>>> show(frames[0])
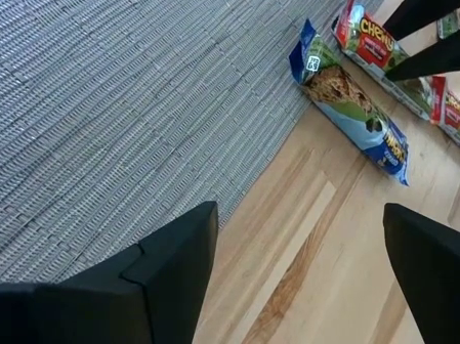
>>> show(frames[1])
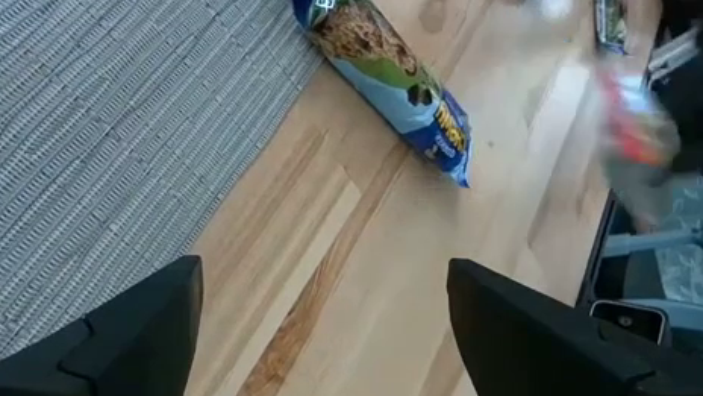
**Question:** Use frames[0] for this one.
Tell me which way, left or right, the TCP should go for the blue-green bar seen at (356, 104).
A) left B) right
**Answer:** B

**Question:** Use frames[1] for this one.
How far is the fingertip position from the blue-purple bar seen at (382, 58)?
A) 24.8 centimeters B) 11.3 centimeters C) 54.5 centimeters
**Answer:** B

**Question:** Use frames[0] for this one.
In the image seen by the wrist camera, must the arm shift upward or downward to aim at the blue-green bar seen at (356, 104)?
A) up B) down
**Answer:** A

